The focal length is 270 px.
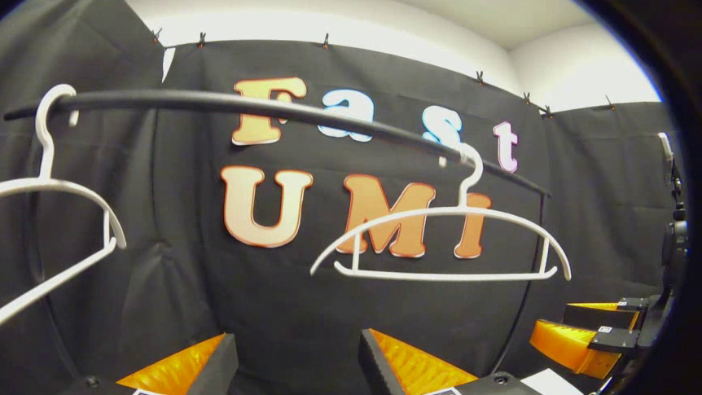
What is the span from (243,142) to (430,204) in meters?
0.749

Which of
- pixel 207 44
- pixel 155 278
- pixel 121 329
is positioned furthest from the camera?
pixel 207 44

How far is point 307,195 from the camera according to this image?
2.967ft

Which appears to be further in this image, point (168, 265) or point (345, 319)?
point (345, 319)

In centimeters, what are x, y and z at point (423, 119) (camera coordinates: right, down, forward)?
(31.7, -37.0, 102.6)

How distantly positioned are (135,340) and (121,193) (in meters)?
0.592

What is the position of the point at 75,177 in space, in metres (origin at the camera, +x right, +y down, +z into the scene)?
(-0.728, -0.090, 0.401)

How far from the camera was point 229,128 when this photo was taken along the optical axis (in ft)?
2.734

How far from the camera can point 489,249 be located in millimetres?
977

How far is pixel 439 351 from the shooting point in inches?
37.22

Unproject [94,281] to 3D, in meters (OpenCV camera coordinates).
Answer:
(-0.734, 0.269, 0.442)

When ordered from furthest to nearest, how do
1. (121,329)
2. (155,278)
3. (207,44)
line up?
(207,44)
(155,278)
(121,329)

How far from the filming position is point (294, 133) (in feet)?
2.913

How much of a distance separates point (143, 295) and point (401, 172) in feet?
3.544

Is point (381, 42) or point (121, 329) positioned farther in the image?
point (381, 42)

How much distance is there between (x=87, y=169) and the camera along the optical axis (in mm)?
451

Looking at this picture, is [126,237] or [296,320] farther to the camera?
[296,320]

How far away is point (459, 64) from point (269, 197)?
47.51 inches

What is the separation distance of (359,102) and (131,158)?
2.914ft

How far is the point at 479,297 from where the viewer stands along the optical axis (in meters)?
0.944

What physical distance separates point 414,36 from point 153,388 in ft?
5.139

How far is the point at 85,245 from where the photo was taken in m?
0.426

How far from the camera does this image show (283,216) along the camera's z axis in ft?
2.886
